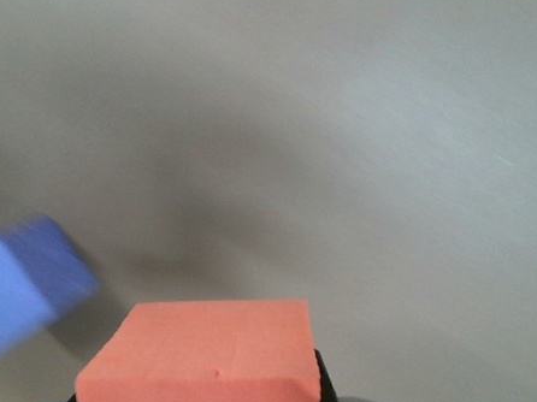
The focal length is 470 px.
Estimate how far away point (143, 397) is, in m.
0.112
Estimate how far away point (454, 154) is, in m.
0.279
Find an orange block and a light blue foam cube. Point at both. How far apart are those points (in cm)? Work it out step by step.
Orange block: pixel (201, 391), depth ≈ 11.1 cm
Light blue foam cube: pixel (19, 277), depth ≈ 27.5 cm
Gap in the image plane ≈ 12.3 cm
Depth gap = 27.5 - 11.1 = 16.4 cm
Straight-line distance = sqrt(gap in the image plane^2 + depth gap^2) = sqrt(12.3^2 + 16.4^2) = 20.5 cm
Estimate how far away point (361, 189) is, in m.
0.291
